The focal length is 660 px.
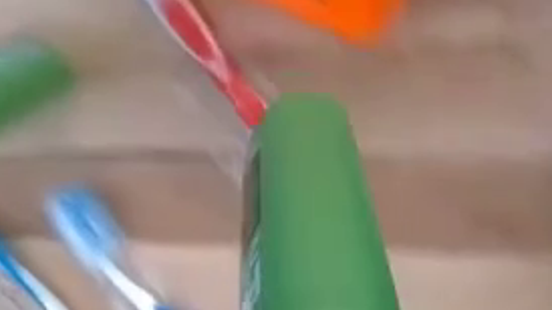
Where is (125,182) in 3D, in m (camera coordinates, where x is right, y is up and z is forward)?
(-0.064, -0.012, 0.278)

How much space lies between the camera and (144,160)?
27.4cm

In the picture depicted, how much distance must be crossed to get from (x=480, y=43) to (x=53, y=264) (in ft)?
0.674

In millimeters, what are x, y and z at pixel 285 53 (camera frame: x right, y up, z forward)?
(3, 38, 253)

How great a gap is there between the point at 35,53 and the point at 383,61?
0.135m

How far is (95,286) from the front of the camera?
297mm

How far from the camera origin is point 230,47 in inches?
9.99

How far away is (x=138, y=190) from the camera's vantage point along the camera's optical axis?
0.279 meters

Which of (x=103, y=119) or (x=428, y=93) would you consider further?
(x=103, y=119)

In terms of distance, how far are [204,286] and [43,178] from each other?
0.279 feet

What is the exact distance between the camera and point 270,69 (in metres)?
0.255

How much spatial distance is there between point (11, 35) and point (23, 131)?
0.040m

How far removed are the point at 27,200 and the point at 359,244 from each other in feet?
0.729

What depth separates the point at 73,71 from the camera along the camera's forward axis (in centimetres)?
26.6

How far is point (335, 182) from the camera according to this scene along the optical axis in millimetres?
118

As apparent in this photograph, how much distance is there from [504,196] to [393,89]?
0.061 meters

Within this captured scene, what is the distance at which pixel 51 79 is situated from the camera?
0.853 feet

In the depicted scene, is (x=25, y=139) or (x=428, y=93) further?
(x=25, y=139)

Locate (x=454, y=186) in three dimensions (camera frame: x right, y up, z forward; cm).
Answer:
(7.0, -1.3, 26.0)

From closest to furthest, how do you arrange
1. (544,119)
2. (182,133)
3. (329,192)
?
(329,192), (544,119), (182,133)

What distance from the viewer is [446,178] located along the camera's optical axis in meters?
0.259

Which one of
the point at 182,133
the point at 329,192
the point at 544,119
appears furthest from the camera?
the point at 182,133
